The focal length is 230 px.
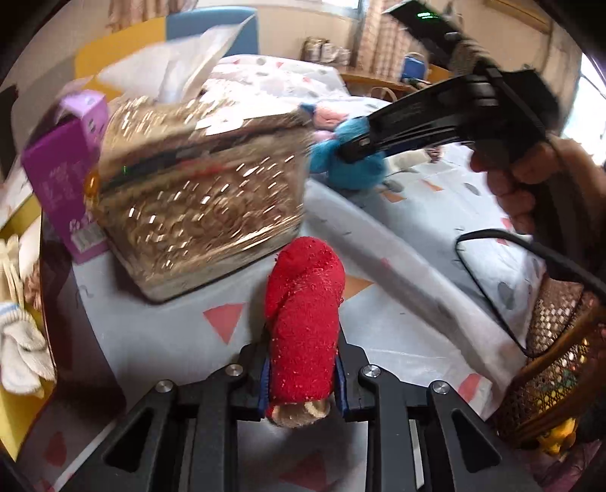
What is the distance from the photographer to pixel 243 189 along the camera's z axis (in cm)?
11.1

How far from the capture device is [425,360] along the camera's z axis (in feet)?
0.421

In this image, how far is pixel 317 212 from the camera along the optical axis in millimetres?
183

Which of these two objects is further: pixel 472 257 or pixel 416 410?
pixel 472 257

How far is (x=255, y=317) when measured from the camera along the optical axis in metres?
0.138

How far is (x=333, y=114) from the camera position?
0.987 feet

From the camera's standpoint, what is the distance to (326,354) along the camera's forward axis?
8.3cm

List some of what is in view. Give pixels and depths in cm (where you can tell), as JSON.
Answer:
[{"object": "plush", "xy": [349, 167], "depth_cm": 19.0}, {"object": "gold tissue box", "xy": [197, 197], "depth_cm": 9.8}, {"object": "wicker basket", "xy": [549, 360]}, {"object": "purple carton", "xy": [61, 178]}, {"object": "red rolled sock", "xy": [305, 322], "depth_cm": 8.9}]

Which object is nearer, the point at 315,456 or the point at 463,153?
the point at 315,456

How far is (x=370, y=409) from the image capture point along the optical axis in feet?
0.203

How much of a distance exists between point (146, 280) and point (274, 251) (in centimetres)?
9.1

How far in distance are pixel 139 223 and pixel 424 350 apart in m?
0.181

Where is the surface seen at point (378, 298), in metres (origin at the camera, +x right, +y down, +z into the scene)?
(0.054, 0.024, 0.154)

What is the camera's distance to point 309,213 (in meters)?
0.187

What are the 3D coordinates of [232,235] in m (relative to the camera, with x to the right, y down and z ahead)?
(-0.039, -0.016, 0.129)

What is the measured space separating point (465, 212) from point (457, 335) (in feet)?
0.594

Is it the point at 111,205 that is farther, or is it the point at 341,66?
the point at 341,66

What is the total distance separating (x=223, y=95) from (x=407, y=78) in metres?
1.838
